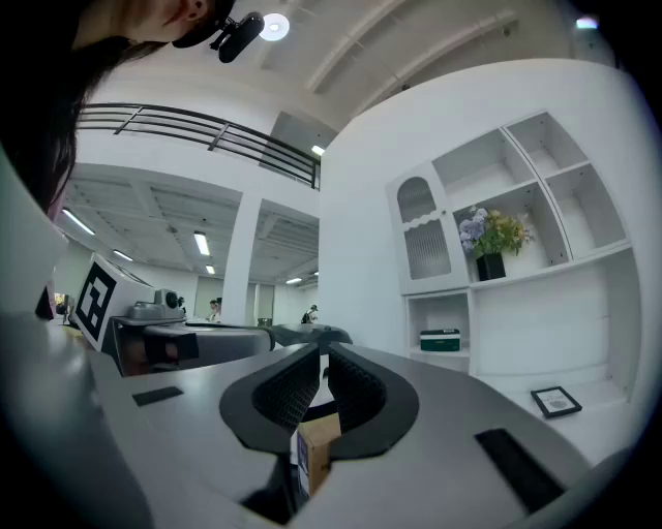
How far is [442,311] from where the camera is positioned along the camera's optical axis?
2.368 feet

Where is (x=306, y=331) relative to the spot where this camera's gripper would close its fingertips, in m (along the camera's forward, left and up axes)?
(0.784, 0.137, -0.347)

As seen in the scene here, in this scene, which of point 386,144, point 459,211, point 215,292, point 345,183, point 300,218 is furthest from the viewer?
point 215,292

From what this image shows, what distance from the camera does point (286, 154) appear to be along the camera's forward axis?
2.209 m

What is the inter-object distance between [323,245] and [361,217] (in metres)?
0.651

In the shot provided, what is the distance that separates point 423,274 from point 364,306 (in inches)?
24.76

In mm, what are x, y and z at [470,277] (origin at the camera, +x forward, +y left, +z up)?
(504, -559, -51)

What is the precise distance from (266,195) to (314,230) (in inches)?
48.57

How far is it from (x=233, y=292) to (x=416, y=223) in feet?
4.774

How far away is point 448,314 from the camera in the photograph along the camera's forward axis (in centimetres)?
69.1

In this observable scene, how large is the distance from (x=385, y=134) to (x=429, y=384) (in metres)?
1.740

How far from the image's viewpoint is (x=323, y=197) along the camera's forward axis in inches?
79.43

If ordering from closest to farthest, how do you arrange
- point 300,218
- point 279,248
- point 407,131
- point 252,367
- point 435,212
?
1. point 252,367
2. point 435,212
3. point 407,131
4. point 300,218
5. point 279,248

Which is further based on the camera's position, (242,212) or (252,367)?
(242,212)

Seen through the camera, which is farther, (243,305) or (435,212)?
(243,305)

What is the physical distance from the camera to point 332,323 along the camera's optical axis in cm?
145.8

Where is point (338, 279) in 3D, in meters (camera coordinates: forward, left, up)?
(1.488, -0.077, -0.142)

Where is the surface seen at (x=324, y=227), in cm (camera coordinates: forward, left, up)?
(187.4, 7.8, 45.1)

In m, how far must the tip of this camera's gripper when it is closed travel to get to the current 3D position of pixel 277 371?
0.043

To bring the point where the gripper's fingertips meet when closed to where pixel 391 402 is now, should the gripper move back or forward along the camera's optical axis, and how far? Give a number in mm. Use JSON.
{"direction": "back", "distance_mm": 63}

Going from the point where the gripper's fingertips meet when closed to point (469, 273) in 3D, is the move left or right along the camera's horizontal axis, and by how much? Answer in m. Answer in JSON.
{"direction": "right", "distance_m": 0.562}

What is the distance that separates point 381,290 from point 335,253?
2.232 feet

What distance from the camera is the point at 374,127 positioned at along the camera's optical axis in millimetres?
1281

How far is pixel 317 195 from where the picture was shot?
6.797ft

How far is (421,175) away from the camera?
0.670 metres

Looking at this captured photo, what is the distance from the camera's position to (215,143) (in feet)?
4.945

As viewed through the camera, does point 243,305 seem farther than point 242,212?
No
